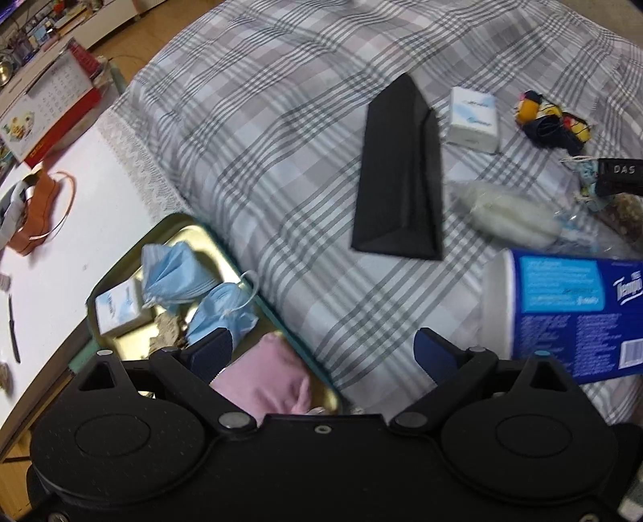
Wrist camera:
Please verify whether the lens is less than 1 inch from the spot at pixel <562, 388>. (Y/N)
N
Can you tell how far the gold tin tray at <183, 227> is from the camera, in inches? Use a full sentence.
The gold tin tray at <183, 227> sits 13.1 inches from the camera.
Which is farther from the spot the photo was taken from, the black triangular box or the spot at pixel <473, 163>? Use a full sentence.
Of the two, the black triangular box and the spot at pixel <473, 163>, the farther is the spot at pixel <473, 163>.
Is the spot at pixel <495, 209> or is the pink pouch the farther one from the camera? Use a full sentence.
As for the spot at pixel <495, 209> and the pink pouch, the farther away is the pink pouch.
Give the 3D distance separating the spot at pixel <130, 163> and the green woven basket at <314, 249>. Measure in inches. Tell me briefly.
This photo doesn't show any green woven basket.
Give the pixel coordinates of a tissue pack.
<474, 117>
